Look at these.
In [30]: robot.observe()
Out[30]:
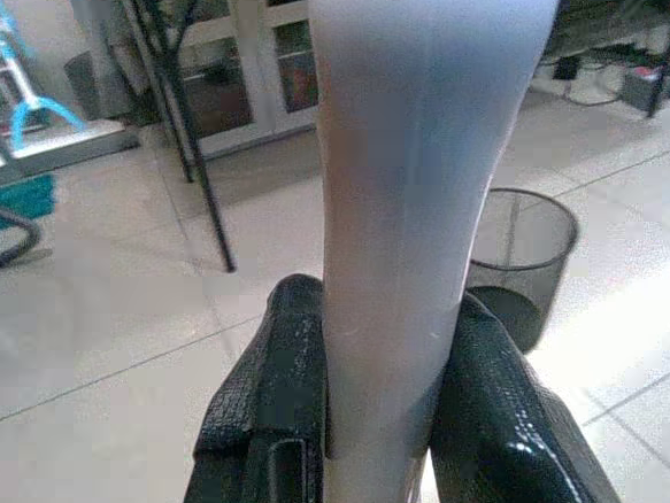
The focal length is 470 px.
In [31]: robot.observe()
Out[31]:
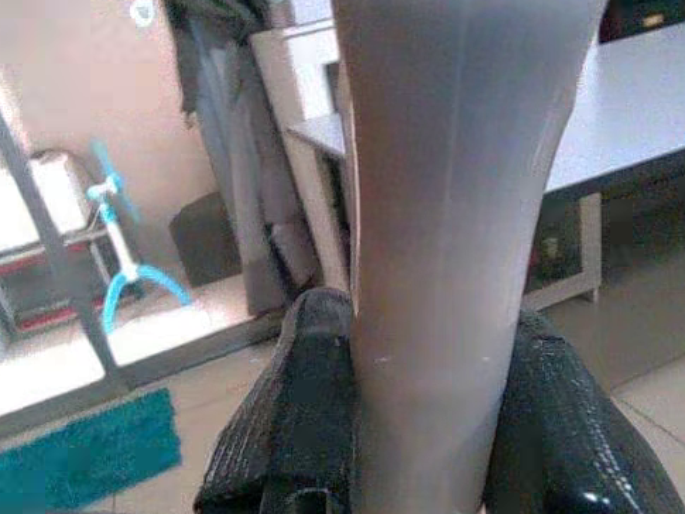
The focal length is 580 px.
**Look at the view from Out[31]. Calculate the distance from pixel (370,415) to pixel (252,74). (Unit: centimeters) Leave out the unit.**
122.7

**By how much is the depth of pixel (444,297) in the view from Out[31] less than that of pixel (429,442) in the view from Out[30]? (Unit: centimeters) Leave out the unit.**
2.3

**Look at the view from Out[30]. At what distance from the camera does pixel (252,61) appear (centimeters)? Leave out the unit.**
138.9

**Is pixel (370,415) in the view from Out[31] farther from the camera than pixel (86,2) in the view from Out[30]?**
No

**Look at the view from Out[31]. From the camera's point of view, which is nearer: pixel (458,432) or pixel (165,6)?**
pixel (458,432)

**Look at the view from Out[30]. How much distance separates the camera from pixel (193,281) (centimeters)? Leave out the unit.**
106.9

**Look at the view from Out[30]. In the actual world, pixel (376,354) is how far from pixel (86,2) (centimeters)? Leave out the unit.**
167.6

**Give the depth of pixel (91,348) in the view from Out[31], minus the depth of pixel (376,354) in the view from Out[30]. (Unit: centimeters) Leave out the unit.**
126.4

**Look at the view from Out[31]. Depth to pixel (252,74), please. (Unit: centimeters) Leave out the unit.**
121.6

